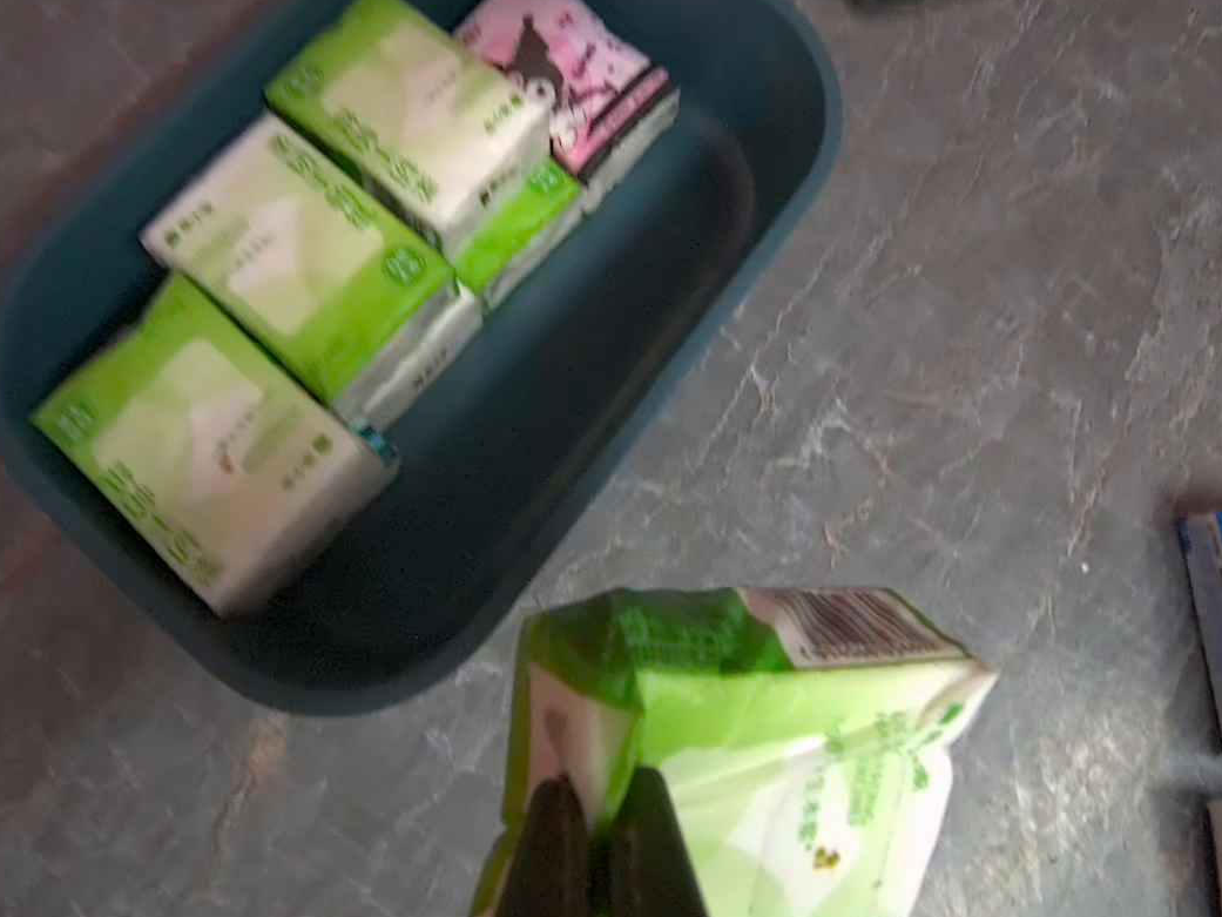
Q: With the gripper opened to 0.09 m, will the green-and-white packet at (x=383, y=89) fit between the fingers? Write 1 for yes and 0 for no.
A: 1
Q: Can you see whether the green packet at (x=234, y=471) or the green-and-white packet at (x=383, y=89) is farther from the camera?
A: the green-and-white packet
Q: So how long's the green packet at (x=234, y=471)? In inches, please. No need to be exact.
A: about 3 in
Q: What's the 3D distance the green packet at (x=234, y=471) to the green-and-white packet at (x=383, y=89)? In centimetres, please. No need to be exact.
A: about 11 cm
